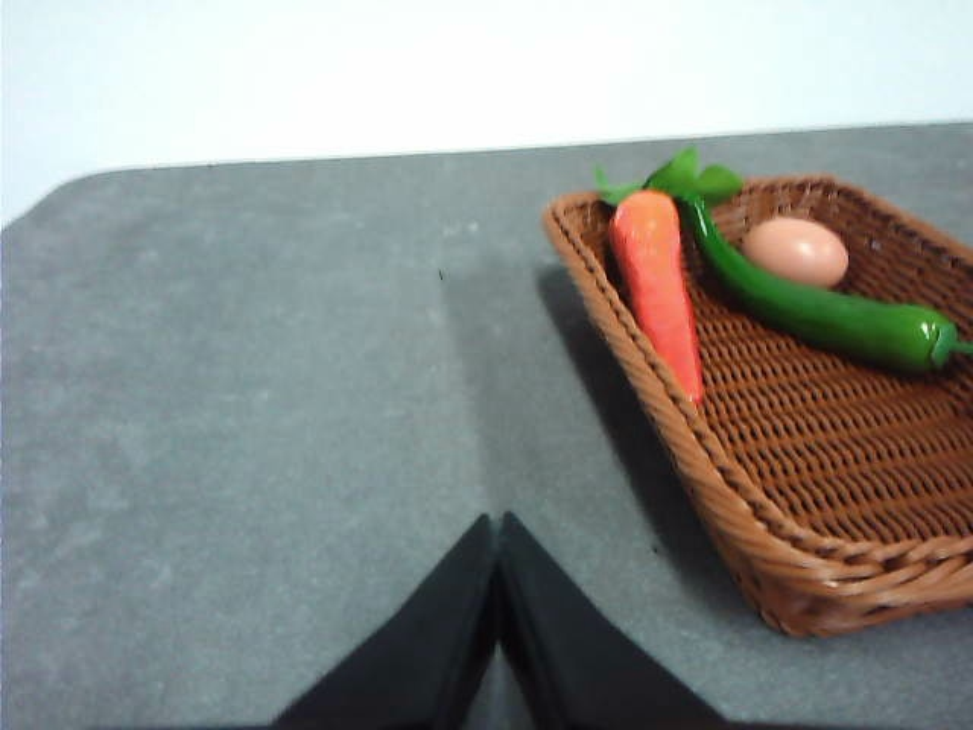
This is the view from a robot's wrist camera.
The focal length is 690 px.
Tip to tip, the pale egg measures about 5.8 centimetres.
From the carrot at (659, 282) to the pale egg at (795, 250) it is 9.6 centimetres.
